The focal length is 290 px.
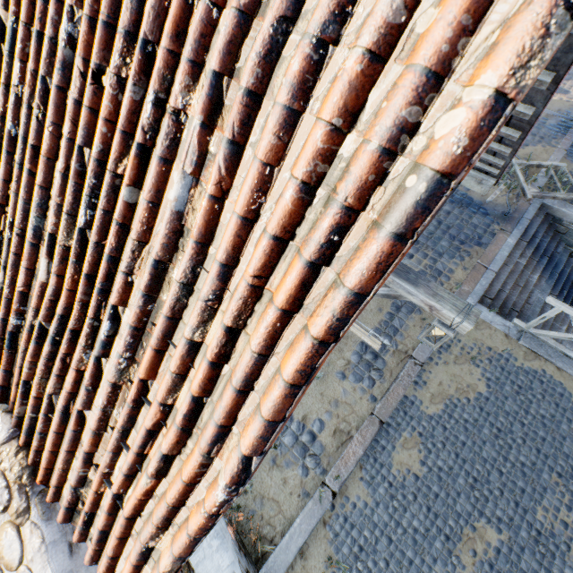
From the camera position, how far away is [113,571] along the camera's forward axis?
1.98 meters

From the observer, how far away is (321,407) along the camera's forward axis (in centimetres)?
540

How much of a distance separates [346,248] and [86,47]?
1891mm

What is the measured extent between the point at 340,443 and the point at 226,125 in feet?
17.5

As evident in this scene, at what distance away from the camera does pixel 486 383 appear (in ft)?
18.2

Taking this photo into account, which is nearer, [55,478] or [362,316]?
[55,478]

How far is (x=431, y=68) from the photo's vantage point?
2.61ft

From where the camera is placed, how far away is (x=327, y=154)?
3.23ft

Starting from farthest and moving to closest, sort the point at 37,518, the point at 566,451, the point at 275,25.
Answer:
the point at 566,451 > the point at 37,518 > the point at 275,25

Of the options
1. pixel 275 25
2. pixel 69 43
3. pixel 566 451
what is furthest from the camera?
pixel 566 451

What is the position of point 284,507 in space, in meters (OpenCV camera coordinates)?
(-0.04, 3.57, 4.64)

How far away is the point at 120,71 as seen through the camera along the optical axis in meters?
1.47

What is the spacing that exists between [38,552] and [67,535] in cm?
19

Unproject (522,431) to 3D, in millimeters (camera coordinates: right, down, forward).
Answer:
(4217, 2601, 5121)

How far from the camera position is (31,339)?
2.35 m

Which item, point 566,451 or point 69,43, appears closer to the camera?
point 69,43

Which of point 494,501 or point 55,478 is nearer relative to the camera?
point 55,478

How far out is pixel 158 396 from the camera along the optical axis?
1530 mm

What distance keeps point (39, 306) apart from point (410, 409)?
568 cm

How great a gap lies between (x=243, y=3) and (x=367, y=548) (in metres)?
6.18

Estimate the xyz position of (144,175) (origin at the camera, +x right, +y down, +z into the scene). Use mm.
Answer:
(-735, -573, 1484)

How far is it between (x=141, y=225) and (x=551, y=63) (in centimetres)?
242

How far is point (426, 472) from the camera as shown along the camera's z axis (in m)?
4.84
